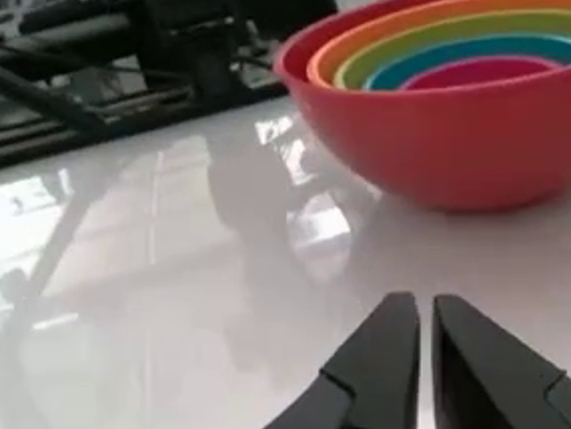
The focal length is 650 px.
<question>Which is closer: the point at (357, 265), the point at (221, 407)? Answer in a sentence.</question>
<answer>The point at (221, 407) sits closer.</answer>
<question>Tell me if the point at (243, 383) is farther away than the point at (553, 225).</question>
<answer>No</answer>
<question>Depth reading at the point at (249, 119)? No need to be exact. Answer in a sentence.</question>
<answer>The depth is 65 cm.</answer>
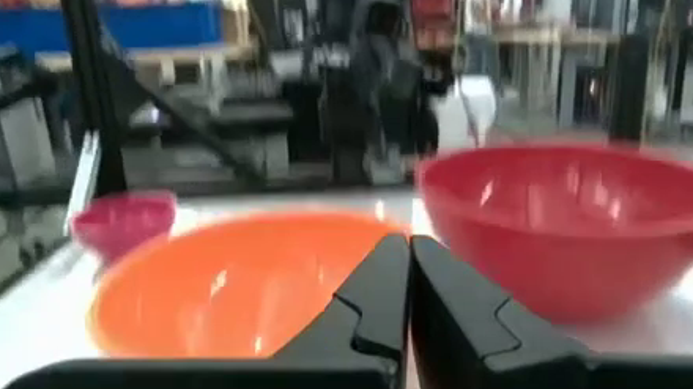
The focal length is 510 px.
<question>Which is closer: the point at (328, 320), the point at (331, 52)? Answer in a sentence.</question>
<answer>The point at (328, 320) sits closer.</answer>
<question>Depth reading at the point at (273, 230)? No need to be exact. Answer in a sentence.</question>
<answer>The depth is 43 cm.</answer>
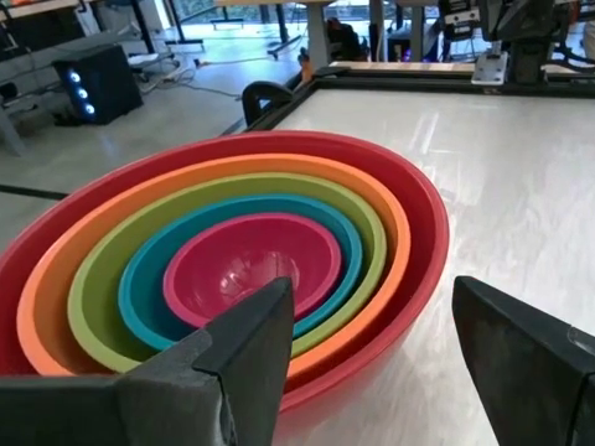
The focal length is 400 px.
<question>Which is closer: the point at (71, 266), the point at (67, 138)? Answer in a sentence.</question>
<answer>The point at (71, 266) sits closer.</answer>
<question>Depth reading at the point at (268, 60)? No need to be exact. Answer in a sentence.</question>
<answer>The depth is 417 cm.</answer>
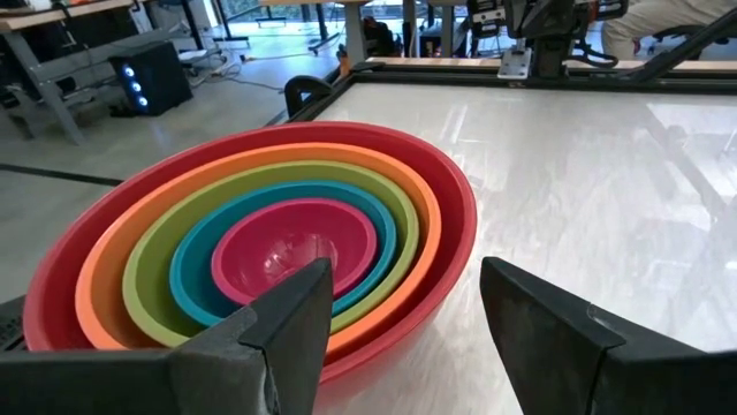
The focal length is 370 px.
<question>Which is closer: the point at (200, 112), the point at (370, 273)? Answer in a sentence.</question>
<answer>The point at (370, 273) sits closer.</answer>
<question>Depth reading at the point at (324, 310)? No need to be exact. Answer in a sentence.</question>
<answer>The depth is 9 cm.</answer>
